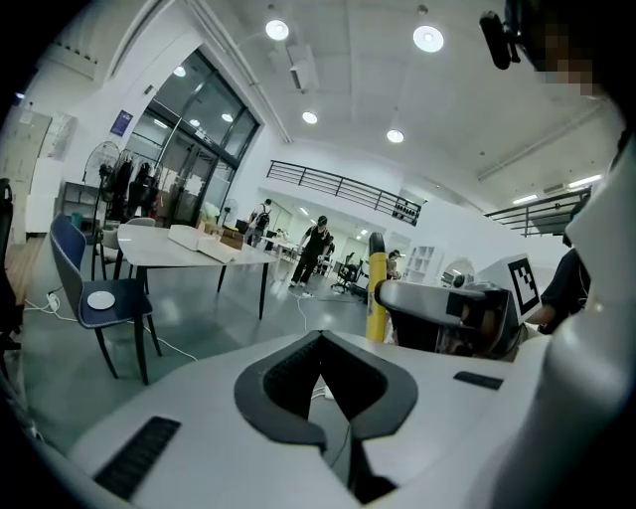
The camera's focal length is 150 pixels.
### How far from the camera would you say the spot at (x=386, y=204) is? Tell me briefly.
The depth is 5.07 m.

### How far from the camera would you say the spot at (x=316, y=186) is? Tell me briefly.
The depth is 5.38 m.

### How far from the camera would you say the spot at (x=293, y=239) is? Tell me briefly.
The depth is 7.12 m.

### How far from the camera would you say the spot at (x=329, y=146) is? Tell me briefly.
The depth is 5.32 m.

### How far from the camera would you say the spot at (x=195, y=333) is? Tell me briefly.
The depth is 0.97 m.

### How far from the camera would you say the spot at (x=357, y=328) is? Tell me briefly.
The depth is 2.24 m.

